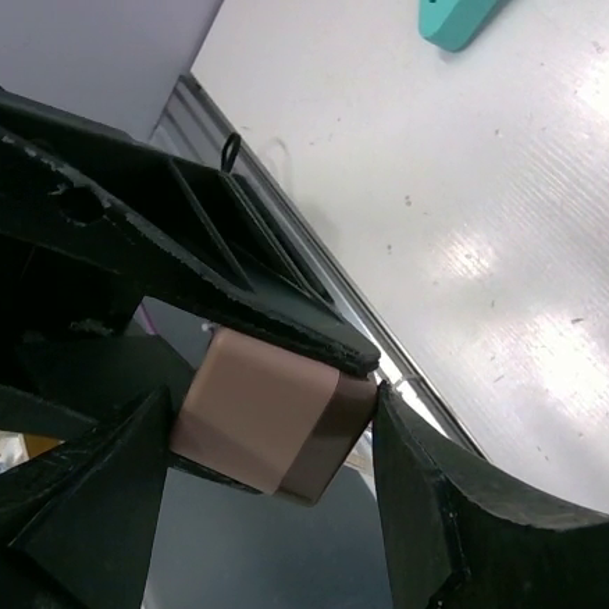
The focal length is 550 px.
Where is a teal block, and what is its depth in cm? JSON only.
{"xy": [453, 21], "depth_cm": 39.5}
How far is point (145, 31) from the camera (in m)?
0.635
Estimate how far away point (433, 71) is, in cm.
43.6
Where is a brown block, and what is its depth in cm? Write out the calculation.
Position in the image: (259, 409)
Endpoints: (189, 390), (350, 449)
Apparent size = √((350 − 189)² + (449 − 390)²) = 171 px
Physical size ≈ 4.4 cm
Distance = focal length × physical size ÷ apparent size = 550 × 4.4 ÷ 171 = 14.2 cm
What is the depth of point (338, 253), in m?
0.498
